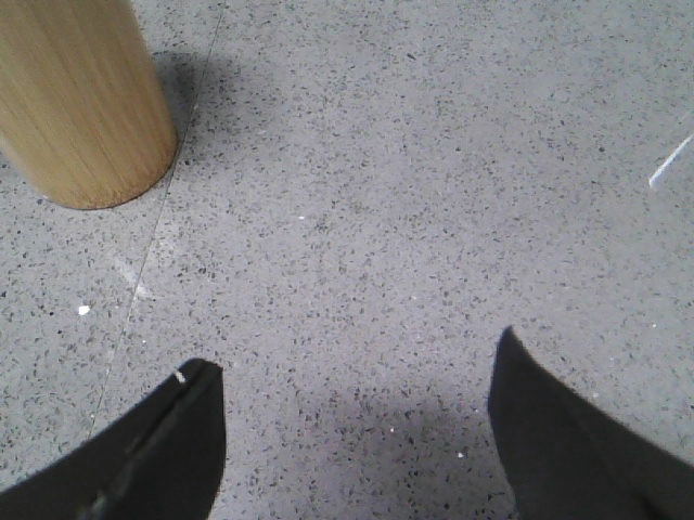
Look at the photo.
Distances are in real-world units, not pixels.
| the spot at pixel (544, 105)–the spot at pixel (405, 453) distance | 22.0 centimetres. |
| dist the spot at pixel (665, 203) to the spot at pixel (214, 285) | 24.6 centimetres. |
| estimated depth of the spot at pixel (264, 372) | 24.4 centimetres. |
| the spot at pixel (537, 144) depth (from camera) | 31.1 centimetres. |
| the spot at pixel (544, 105) distance to camera | 32.5 centimetres. |
